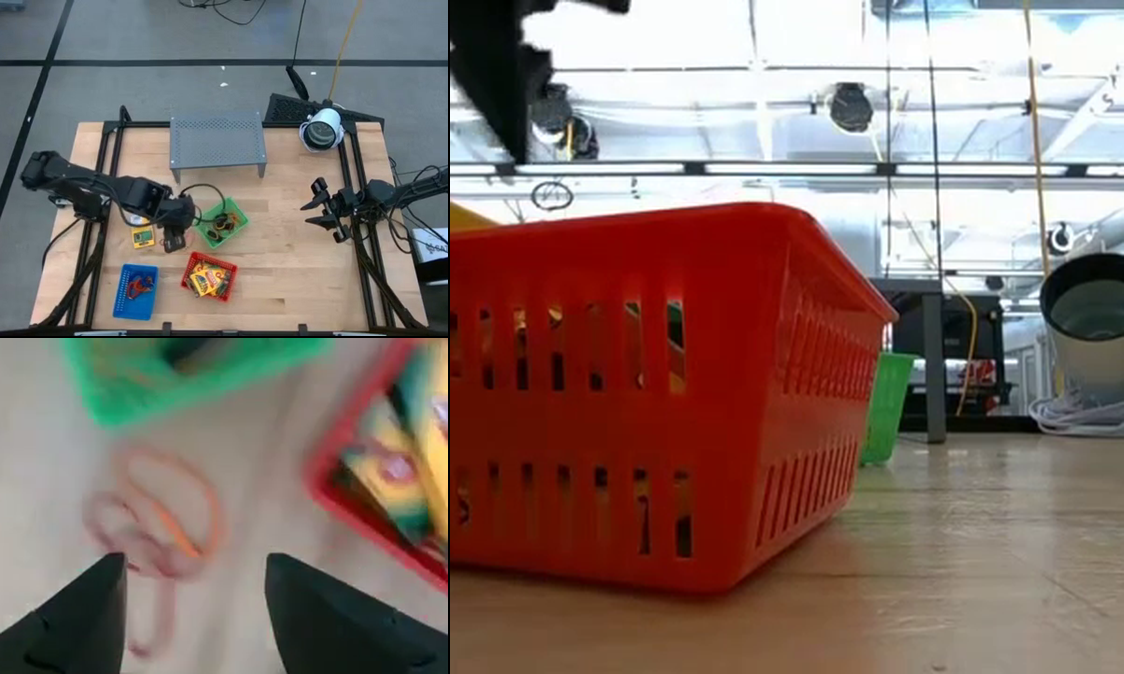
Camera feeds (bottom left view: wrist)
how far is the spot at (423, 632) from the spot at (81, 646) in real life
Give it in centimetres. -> 4.9 centimetres
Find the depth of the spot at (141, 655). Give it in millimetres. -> 272 millimetres
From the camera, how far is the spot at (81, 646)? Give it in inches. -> 2.5 inches
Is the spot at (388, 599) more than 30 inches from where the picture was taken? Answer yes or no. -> no
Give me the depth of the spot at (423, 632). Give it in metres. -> 0.073 metres
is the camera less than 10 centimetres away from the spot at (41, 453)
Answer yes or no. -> no
